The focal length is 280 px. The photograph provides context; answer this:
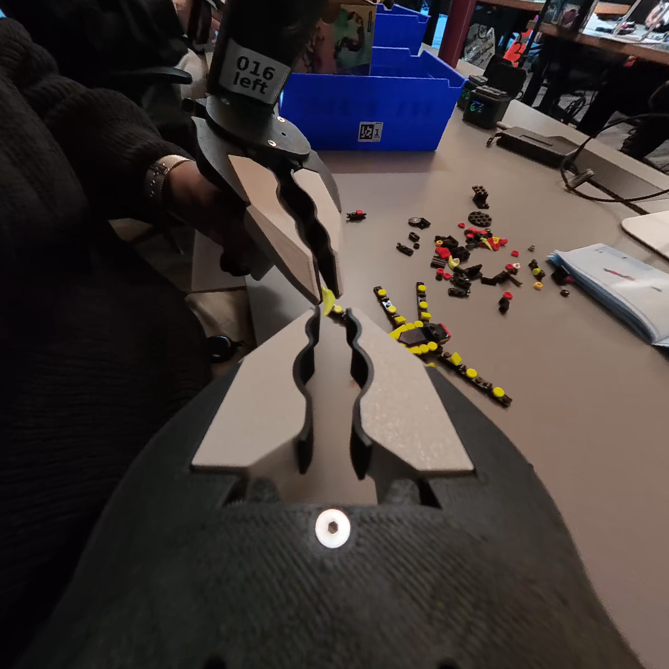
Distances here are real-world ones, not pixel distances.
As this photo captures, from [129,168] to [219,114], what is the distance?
117 mm

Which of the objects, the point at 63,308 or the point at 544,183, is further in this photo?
the point at 544,183

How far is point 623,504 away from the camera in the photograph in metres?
0.190

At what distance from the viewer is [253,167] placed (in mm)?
171

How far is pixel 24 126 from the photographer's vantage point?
15.9 cm

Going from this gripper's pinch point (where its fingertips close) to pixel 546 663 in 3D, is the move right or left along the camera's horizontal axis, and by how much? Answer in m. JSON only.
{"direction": "right", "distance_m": 0.028}

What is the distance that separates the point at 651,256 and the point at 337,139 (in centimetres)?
48.4

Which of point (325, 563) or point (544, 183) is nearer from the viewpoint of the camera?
point (325, 563)

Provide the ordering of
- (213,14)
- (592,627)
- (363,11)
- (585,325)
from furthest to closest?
1. (213,14)
2. (363,11)
3. (585,325)
4. (592,627)

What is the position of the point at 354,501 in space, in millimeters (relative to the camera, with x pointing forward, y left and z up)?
(184, -13, -109)

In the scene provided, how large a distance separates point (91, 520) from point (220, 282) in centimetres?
23.6

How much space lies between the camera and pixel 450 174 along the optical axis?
47.2 cm

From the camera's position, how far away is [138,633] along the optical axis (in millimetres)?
39

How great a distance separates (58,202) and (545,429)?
0.370 metres

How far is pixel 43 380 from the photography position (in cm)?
14.0

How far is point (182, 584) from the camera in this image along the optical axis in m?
0.043

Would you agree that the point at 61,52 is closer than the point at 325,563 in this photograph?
No

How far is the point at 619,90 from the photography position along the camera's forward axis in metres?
1.472

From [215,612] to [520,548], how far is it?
52 millimetres

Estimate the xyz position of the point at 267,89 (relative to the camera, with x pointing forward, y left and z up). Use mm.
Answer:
(194, 46, 170)

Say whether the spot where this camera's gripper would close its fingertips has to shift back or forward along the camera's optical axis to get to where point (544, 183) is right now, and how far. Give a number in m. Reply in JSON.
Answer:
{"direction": "forward", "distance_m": 0.315}

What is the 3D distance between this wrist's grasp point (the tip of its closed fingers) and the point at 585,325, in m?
0.288

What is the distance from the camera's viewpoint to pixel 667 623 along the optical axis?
0.156 meters

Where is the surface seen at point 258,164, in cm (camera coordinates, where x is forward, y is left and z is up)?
(17.4, 4.7, 10.5)

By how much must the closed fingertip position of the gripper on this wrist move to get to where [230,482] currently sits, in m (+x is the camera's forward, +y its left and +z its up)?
(-0.092, 0.023, -0.046)

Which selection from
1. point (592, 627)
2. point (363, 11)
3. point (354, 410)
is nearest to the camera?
point (592, 627)

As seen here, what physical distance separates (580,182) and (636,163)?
22.3cm
